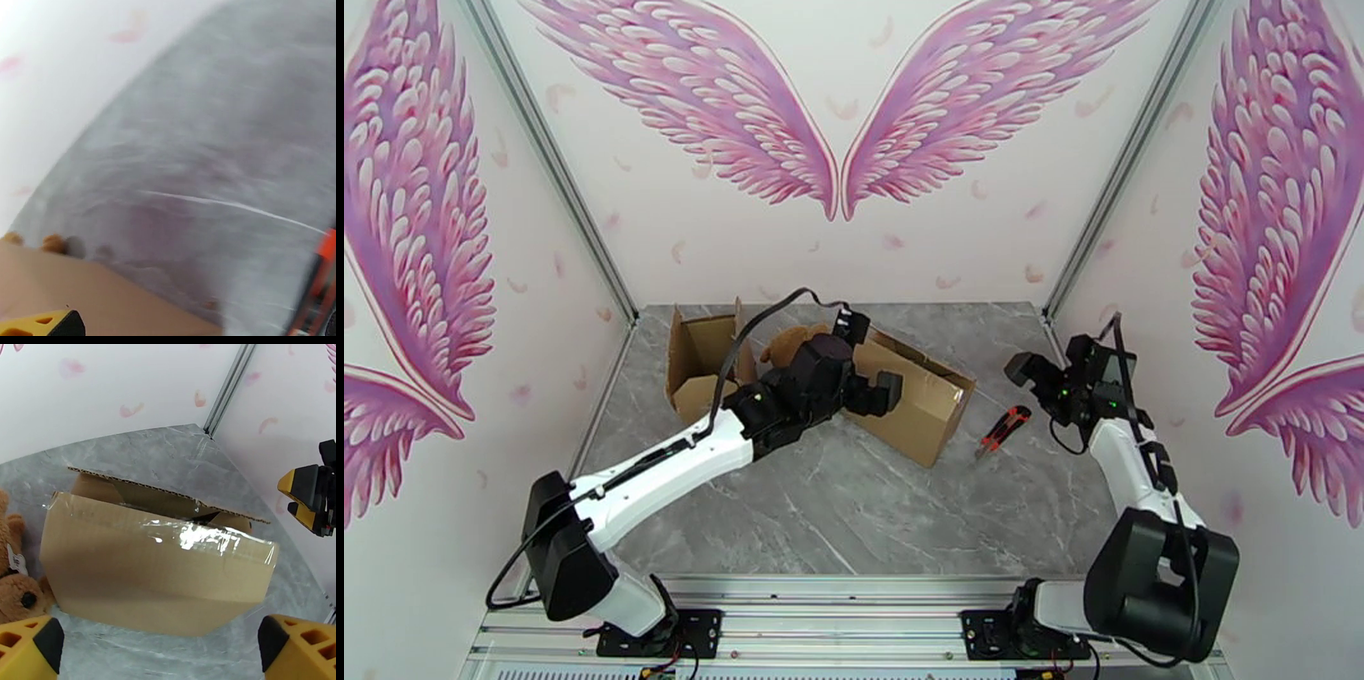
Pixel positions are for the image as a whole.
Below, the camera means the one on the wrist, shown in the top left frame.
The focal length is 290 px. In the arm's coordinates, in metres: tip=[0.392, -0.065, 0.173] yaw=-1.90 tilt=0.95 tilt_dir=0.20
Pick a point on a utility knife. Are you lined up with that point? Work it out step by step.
Utility knife: pixel (334, 278)
Spot straight below the gripper: (316, 292)
Offset right in the picture: about 0.015 m
Offset up in the picture: about 0.011 m
Picture right, in the arm's axes = (cos(yaw), sin(yaw)) = (cos(-1.90), sin(-1.90)) = (-0.323, -0.946)
Picture up, in the arm's axes = (-sin(yaw), cos(yaw)) = (0.946, -0.323)
Move = offset right * picture right + offset up * picture up = 0.015 * (-0.323, -0.946) + 0.011 * (0.946, -0.323) = (0.006, -0.018) m
Goal = tip + move = (0.392, -0.065) + (0.006, -0.018) = (0.398, -0.083) m
Distance to move = sqrt(0.006^2 + (-0.018)^2) = 0.019 m
Lined up (within 0.02 m)? 0.019 < 0.02, so yes
